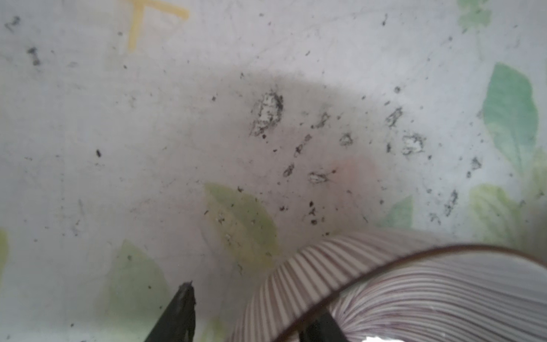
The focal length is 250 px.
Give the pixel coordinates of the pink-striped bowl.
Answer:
(439, 308)

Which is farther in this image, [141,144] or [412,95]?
[412,95]

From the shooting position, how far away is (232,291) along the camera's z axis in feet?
0.36

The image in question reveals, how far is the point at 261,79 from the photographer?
9.8 cm

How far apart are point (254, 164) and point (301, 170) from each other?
0.069 ft

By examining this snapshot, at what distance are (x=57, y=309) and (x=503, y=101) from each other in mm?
214

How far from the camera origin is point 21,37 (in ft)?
0.24

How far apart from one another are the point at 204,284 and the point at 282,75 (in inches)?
3.45

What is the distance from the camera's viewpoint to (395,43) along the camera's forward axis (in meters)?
0.11

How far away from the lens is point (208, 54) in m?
0.09

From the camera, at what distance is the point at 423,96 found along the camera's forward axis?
11.9 cm

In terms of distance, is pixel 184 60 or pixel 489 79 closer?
pixel 184 60

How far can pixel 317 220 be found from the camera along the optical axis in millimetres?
116

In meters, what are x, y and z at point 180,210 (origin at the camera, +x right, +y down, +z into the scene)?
(-0.038, 0.014, 0.098)

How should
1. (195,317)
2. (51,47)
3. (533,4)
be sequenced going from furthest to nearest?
(533,4) → (195,317) → (51,47)

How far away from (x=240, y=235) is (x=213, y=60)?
0.07 m

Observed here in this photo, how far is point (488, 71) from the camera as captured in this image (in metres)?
0.13

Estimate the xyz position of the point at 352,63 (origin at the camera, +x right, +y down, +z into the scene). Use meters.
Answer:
(0.033, -0.043, 0.107)
